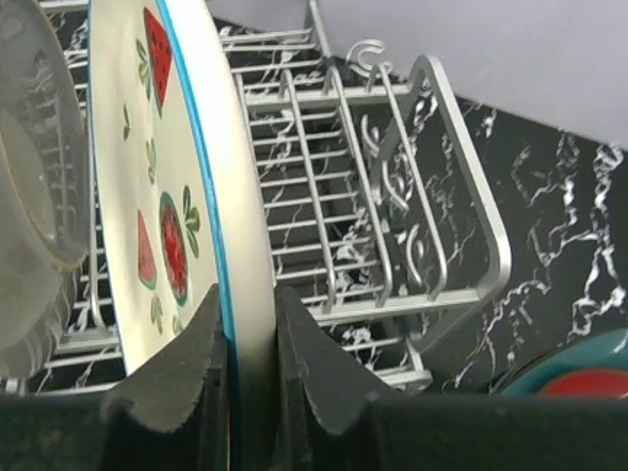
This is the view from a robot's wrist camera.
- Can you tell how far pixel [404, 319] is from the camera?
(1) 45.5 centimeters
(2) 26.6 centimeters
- 1
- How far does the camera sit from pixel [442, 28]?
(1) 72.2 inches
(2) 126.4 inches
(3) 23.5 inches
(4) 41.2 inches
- 3
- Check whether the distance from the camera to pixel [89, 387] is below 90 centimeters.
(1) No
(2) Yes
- 2
